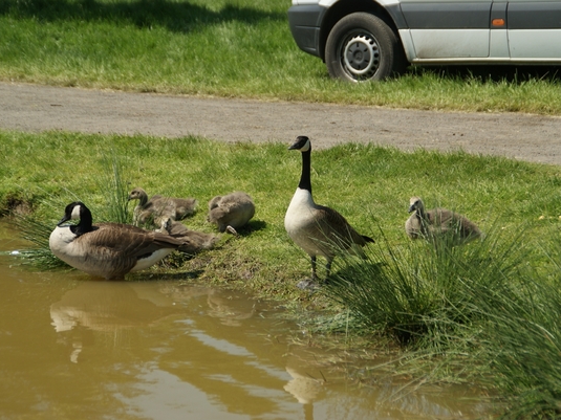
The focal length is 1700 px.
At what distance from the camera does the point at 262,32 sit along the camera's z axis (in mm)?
35188

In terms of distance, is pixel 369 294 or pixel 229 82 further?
pixel 229 82

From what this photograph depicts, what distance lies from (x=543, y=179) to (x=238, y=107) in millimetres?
9906

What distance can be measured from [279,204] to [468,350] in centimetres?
737

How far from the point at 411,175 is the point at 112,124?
7.08 meters

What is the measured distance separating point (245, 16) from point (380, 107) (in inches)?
509

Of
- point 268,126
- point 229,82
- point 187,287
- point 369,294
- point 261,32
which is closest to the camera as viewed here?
point 369,294

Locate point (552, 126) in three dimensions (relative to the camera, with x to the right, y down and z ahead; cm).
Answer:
(374, -115, 2337)

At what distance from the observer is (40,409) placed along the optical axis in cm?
1049

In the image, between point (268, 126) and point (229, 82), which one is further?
point (229, 82)

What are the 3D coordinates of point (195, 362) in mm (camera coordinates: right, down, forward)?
(-593, 1068, 11853)

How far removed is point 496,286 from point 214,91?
60.7ft

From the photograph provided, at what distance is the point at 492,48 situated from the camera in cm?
2651

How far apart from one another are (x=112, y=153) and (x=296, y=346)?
784 cm

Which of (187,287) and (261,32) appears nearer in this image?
(187,287)

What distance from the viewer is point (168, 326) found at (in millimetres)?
13432

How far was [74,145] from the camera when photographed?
2201 cm

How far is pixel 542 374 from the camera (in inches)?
347

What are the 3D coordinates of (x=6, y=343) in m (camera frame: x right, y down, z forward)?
(-2.03, 0.99, 12.58)

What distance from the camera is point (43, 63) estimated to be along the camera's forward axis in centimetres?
3223

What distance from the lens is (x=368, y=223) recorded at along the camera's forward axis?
16.5 meters

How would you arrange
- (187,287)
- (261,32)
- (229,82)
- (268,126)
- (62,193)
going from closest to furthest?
(187,287), (62,193), (268,126), (229,82), (261,32)

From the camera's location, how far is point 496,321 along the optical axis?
1002cm
